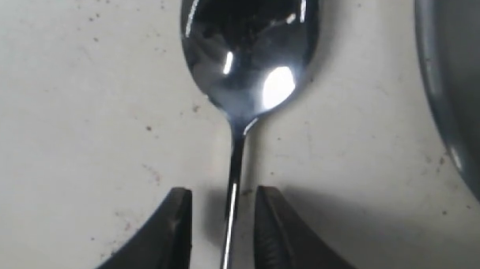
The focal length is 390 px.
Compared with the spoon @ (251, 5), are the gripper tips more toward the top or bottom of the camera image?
bottom
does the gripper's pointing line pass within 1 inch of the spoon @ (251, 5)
no
